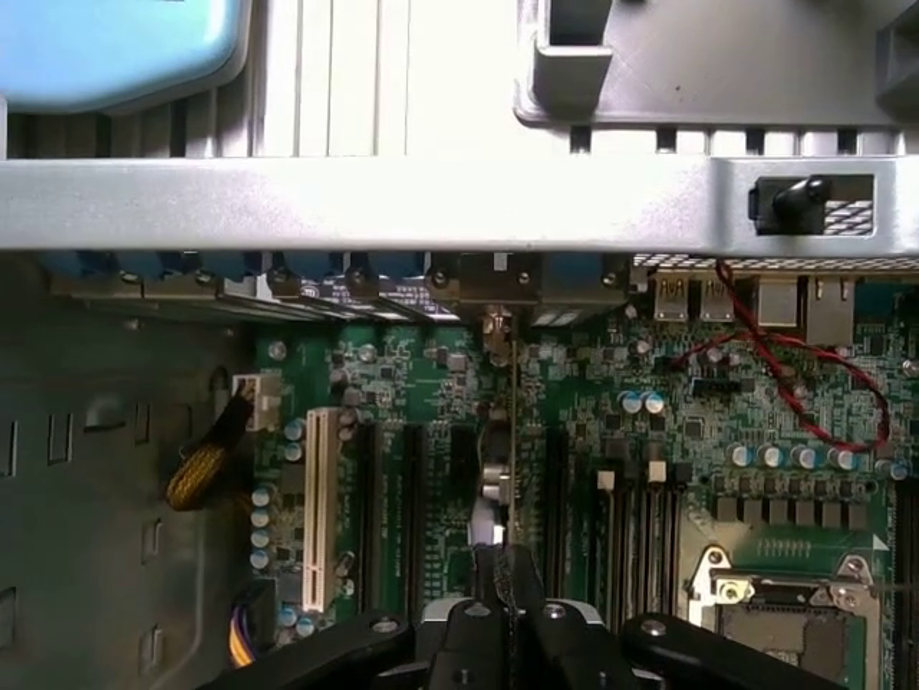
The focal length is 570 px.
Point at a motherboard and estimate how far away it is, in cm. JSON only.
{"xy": [665, 488], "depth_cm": 23.5}
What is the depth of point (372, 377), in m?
0.254
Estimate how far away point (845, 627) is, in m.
0.232
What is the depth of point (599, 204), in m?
0.095
